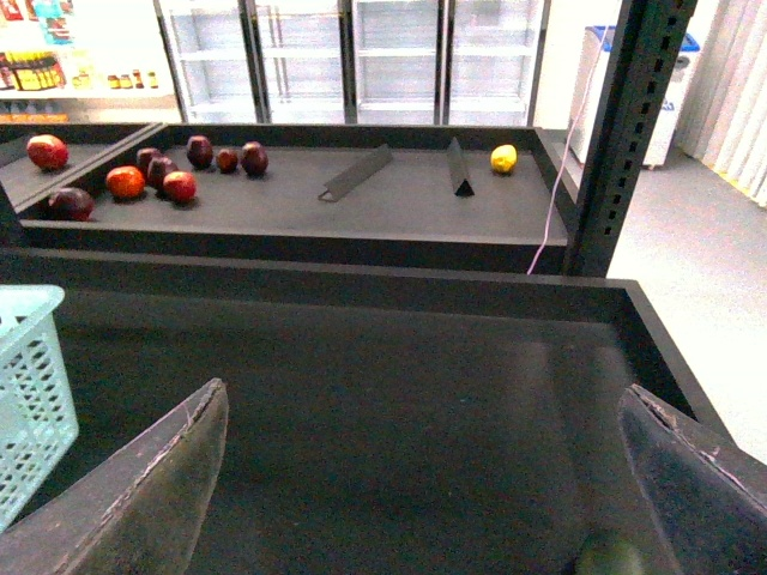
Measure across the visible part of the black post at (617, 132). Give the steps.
Physical size ≈ 7.3 cm
Opposite edges: (596, 125), (648, 143)
Size in the image = sqrt((648 - 596)^2 + (143 - 125)^2) = 55 px
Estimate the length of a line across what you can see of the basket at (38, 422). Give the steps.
Physical size ≈ 20.9 cm
Opposite edges: (38, 286), (38, 485)
Size in the image = 485 - 286 = 199 px
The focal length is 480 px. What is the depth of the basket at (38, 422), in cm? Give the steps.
Depth = focal length * physical size / size in the image = 480 * 20.9 / 199 = 50.4 cm
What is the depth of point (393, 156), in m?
1.500
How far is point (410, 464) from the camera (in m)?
0.553
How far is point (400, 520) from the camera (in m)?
0.496
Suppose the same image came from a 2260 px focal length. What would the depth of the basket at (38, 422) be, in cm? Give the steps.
Depth = focal length * physical size / size in the image = 2260 * 20.9 / 199 = 237.4 cm
